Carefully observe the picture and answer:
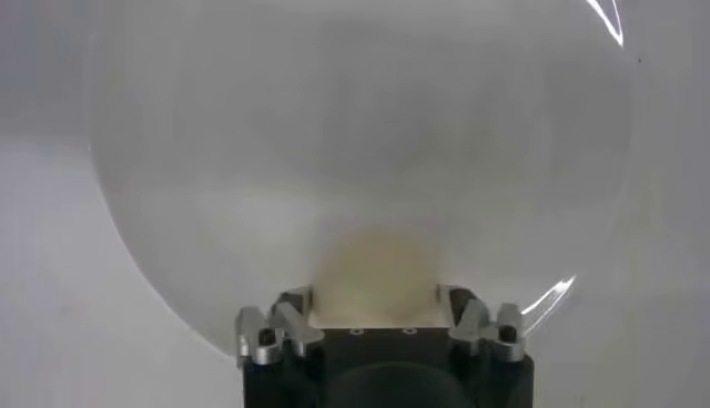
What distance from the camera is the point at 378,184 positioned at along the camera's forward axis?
225 millimetres

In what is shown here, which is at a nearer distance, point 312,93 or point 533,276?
point 312,93

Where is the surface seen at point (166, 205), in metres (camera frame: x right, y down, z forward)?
(-0.109, -0.003, 0.208)

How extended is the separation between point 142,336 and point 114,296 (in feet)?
0.095

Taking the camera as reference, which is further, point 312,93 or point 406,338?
point 312,93

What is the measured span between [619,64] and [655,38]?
0.113 ft

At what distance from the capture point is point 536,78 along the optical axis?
228mm

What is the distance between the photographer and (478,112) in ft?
0.745

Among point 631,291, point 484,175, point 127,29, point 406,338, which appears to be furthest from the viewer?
point 631,291

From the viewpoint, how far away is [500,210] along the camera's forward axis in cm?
23.8

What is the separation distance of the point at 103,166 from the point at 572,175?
287mm

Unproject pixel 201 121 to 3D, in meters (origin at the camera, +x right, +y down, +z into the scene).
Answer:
(-0.088, -0.050, 0.204)

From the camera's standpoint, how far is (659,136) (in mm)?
252

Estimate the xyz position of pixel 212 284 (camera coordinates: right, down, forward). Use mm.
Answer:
(-88, 44, 220)

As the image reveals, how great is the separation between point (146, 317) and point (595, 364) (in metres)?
0.319

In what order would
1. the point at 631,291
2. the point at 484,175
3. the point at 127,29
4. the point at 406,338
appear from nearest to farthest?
the point at 406,338 < the point at 127,29 < the point at 484,175 < the point at 631,291

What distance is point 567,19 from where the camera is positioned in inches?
8.78

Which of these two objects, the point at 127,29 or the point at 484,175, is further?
the point at 484,175

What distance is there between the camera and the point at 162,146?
201 mm

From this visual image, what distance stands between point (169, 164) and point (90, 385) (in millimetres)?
143

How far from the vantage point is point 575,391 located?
27.9 cm

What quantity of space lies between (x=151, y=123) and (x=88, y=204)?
0.197 ft

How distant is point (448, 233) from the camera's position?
0.235 m
